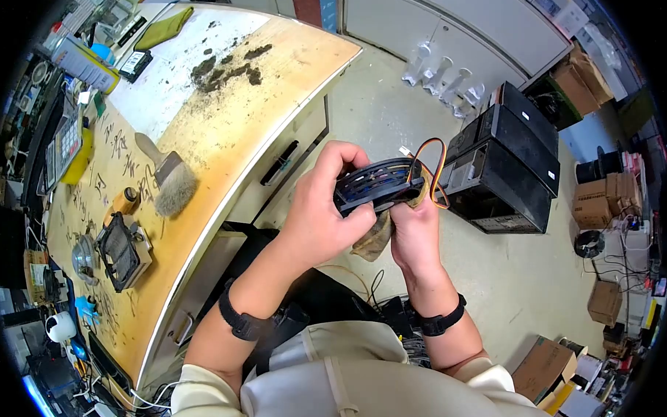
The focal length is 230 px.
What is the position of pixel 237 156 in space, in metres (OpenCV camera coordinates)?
(-0.115, -0.065, 0.250)

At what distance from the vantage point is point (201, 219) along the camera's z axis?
242 mm

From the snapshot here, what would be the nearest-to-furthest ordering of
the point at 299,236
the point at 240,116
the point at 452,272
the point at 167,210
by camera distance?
the point at 299,236 → the point at 167,210 → the point at 240,116 → the point at 452,272

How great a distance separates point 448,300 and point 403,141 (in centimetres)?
89.8

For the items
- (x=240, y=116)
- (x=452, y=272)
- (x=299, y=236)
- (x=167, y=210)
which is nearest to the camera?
(x=299, y=236)

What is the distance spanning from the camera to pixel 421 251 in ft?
0.723

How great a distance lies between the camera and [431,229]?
0.224 metres

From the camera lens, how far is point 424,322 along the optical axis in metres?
0.246

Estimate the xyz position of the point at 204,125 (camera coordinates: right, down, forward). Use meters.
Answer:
(-0.174, -0.116, 0.255)

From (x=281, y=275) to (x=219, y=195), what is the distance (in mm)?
123

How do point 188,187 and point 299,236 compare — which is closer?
point 299,236

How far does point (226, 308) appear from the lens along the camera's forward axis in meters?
0.204

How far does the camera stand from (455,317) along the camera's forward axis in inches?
9.31

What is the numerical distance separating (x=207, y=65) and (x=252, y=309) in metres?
0.356

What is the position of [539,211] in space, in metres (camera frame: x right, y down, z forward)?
(0.752, -0.005, 0.561)

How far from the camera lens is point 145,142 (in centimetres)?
24.6

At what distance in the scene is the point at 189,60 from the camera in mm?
265

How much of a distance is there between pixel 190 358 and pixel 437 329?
0.322m

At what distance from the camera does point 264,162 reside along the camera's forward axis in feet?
1.280

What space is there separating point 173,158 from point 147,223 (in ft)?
0.344

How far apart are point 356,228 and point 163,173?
0.825 feet

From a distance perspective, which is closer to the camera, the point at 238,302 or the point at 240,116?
the point at 238,302
